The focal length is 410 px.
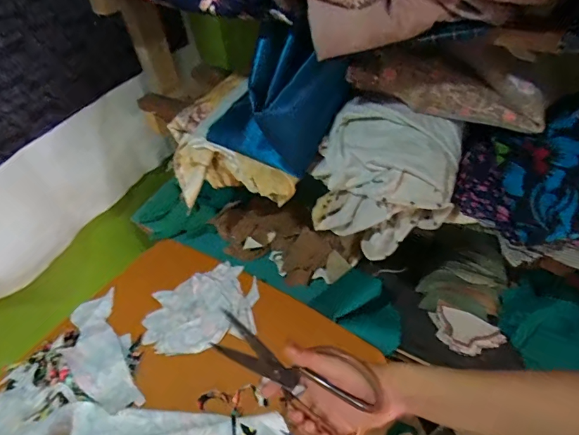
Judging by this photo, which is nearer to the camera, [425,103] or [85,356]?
[425,103]

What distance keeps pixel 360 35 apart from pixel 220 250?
0.543 metres

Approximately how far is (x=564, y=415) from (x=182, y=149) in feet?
1.970

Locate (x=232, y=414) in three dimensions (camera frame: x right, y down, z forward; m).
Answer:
(-0.073, 0.251, 0.525)

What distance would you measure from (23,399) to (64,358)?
74 millimetres

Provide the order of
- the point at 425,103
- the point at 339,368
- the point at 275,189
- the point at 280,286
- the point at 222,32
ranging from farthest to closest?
1. the point at 222,32
2. the point at 280,286
3. the point at 275,189
4. the point at 425,103
5. the point at 339,368

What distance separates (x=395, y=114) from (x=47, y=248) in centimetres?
72.6

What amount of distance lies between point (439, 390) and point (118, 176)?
840mm

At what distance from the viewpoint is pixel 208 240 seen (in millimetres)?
879

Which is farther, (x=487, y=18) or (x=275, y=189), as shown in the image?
(x=275, y=189)

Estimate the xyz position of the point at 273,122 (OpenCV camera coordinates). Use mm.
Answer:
(-20, -121, 522)

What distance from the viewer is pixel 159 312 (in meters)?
0.656

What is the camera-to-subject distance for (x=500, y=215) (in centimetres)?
49.4

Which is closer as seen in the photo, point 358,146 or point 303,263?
point 358,146

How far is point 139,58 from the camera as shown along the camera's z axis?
0.845m

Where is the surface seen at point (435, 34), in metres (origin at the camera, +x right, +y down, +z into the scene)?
(0.152, -0.190, 0.426)

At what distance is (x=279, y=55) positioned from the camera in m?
0.529

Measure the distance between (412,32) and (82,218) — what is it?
784 mm

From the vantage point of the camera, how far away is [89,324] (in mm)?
651

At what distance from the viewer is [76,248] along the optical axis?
0.964 metres

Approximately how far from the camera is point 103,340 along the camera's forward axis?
63.3 centimetres

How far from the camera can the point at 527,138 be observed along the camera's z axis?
50.0 centimetres

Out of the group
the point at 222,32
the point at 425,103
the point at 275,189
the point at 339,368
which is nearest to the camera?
the point at 339,368
